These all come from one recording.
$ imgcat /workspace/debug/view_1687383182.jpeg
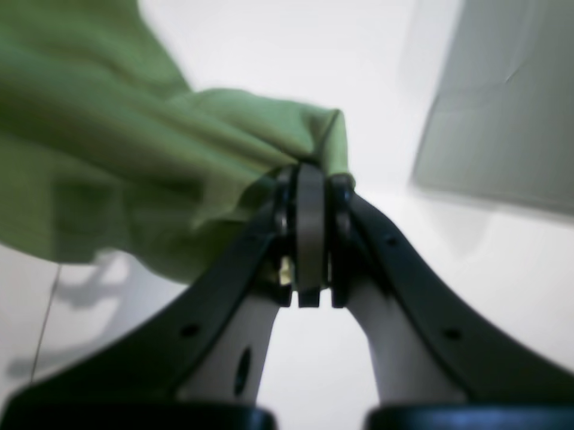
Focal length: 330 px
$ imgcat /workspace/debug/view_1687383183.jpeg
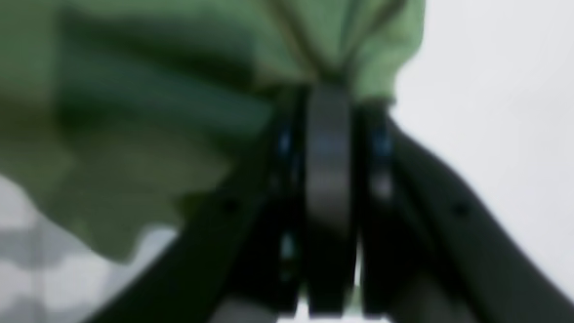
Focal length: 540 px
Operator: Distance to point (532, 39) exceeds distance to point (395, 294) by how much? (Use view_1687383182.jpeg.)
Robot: The gap is 232 mm.
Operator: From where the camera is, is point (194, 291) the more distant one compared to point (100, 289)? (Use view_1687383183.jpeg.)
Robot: No
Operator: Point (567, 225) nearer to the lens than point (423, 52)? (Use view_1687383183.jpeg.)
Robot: No
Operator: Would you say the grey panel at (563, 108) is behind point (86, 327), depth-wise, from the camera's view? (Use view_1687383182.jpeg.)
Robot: No
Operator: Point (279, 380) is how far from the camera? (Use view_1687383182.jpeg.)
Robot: Somewhere near 391 mm.
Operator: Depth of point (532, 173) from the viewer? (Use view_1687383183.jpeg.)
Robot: The depth is 284 mm.
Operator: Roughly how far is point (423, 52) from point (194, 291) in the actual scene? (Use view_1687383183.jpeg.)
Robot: Around 201 mm.
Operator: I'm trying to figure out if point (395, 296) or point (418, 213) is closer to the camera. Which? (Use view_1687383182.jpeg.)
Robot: The closer one is point (395, 296).
